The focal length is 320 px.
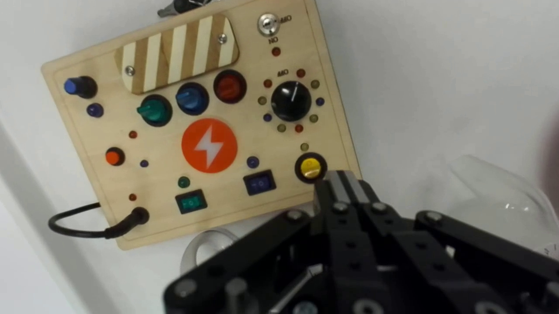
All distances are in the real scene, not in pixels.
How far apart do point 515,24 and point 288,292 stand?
24.2cm

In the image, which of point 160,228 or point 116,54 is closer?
point 116,54

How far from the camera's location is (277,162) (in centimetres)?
22.8

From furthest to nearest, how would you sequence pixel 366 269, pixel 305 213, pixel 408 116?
pixel 408 116 → pixel 305 213 → pixel 366 269

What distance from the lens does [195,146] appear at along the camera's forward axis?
22.9 cm

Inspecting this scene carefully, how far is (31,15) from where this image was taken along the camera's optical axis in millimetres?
247

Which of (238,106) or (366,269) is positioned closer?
(366,269)

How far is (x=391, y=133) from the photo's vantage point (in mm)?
247

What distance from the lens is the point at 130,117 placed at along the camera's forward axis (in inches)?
9.01

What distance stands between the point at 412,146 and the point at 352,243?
17.4 centimetres

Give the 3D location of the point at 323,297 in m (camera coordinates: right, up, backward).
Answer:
(0.012, -0.037, -0.086)

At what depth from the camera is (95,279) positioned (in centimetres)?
29.1

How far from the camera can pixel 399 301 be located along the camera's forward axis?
0.085 metres

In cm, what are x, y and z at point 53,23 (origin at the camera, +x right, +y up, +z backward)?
(-17.4, 10.4, -24.7)

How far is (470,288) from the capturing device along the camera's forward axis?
0.258 ft

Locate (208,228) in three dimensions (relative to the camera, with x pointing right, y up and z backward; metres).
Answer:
(-0.055, -0.054, -0.245)

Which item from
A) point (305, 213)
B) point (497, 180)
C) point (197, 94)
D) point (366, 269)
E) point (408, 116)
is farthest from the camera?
point (408, 116)

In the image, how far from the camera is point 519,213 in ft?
0.580

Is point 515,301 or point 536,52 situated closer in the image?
point 515,301

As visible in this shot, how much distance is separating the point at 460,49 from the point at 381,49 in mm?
56

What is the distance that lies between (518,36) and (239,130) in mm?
207

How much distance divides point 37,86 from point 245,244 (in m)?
0.255

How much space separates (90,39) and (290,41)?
6.24 inches
